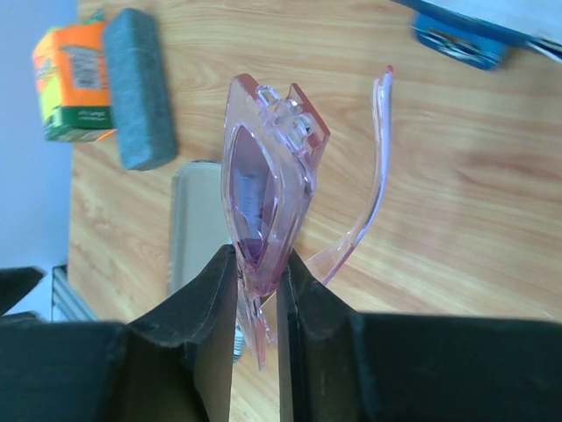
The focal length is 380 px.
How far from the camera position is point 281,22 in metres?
0.291

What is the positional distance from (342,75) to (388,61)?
33 mm

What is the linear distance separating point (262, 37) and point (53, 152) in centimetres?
47.7

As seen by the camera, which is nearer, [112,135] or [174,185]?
[174,185]

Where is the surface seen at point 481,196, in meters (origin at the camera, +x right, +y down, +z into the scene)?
(0.111, -0.008, 0.217)

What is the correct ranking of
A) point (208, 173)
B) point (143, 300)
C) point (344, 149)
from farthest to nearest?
1. point (143, 300)
2. point (208, 173)
3. point (344, 149)

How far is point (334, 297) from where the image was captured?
93 mm

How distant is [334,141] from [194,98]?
168 millimetres

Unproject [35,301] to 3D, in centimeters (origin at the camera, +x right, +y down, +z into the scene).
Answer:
(-46.7, 17.3, 68.1)

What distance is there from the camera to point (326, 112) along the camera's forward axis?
0.901 feet

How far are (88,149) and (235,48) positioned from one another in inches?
12.86

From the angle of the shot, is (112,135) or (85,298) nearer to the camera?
(112,135)

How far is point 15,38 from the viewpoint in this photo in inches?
20.24

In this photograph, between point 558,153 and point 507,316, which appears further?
point 507,316

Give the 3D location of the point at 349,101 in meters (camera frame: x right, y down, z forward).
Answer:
(0.047, -0.075, 0.261)

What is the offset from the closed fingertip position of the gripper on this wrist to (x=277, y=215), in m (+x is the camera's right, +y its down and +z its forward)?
(0.015, -0.016, -0.035)

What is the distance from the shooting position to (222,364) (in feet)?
0.293

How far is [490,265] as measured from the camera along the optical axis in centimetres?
21.7

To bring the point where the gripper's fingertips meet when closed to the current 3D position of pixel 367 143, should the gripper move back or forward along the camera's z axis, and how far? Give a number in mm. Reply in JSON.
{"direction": "forward", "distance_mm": 109}

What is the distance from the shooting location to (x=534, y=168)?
0.656 feet

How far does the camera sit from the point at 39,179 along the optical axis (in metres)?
0.605

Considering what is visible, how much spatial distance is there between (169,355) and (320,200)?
245mm

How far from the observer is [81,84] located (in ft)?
1.435

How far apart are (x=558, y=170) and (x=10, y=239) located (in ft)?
2.382

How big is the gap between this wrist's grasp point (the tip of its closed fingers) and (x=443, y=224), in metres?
0.140

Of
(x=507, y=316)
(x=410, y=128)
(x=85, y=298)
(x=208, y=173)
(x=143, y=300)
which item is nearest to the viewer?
(x=507, y=316)

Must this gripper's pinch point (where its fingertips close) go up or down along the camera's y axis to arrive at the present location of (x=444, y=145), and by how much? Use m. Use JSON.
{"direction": "up", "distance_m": 0.055}
